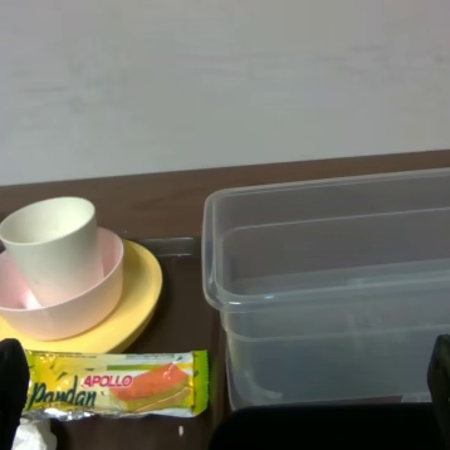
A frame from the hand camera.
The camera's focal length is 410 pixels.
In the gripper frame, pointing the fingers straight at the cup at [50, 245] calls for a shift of 4.9 inches left and 2.6 inches down.
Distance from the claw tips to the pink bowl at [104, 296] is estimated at 9.8 inches.
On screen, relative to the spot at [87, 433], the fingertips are higher.
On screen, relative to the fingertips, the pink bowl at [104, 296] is higher.
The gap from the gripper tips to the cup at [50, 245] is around 9.3 inches.
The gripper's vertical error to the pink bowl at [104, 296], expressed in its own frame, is 4.6 inches down.
